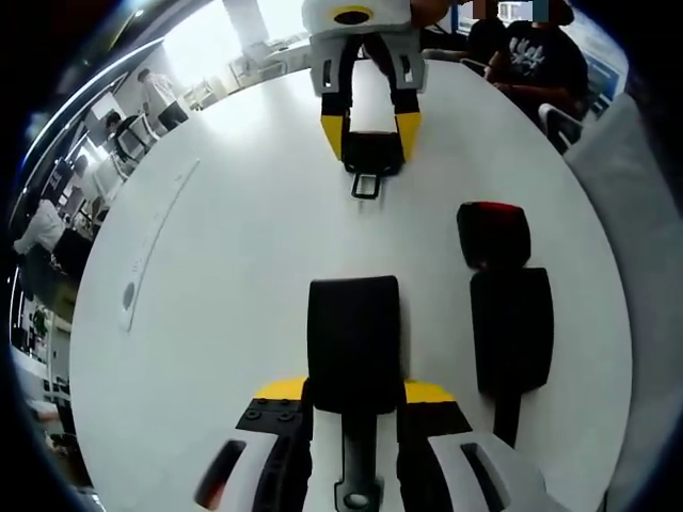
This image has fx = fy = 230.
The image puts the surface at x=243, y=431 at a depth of 2.2 inches.
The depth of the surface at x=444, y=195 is 6.8 inches.
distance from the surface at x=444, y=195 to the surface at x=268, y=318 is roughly 6.7 inches
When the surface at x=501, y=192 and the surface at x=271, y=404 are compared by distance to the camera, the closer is the surface at x=271, y=404.
